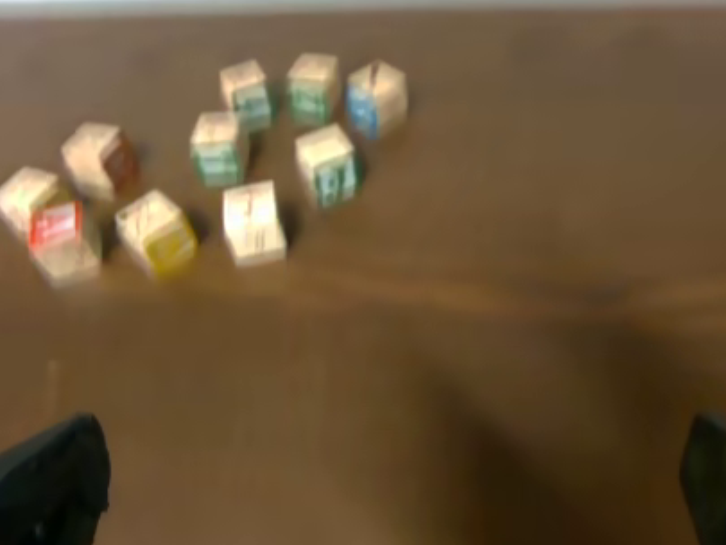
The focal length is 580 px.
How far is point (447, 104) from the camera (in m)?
0.420
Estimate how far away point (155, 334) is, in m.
0.314
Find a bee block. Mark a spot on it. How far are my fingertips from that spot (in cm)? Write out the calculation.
Where the fingertips would meet: at (384, 465), depth ≈ 9.5 cm
Bee block: at (153, 226), depth ≈ 32.4 cm
Forward = object depth - fingertip depth = 32.4 - 9.5 = 22.9 cm
Right of the fingertips ≈ -12.9 cm
Down from the fingertips ≈ -4.9 cm
Distance = √(forward² + right² + down²) = √(22.9² + (-12.9)² + (-4.9)²) = 26.7 cm
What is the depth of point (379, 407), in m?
0.275
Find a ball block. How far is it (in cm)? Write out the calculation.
Pixel: (312, 76)
Opposite edges: (289, 89), (337, 89)
Apparent size = 337 - 289 = 48 px
Physical size ≈ 3.4 cm
Depth = focal length · physical size / apparent size = 580 · 3.4 / 48 = 41.1 cm
